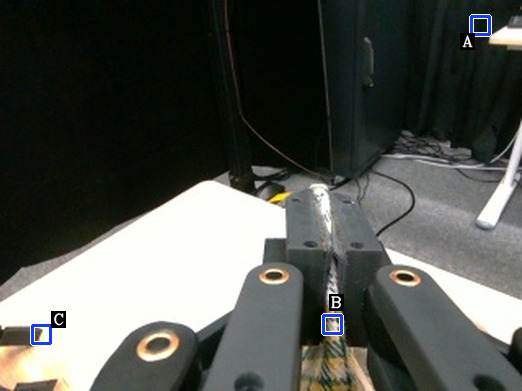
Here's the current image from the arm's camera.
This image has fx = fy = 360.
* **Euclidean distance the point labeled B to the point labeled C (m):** 0.5
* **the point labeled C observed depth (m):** 0.5
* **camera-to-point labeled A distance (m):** 1.6
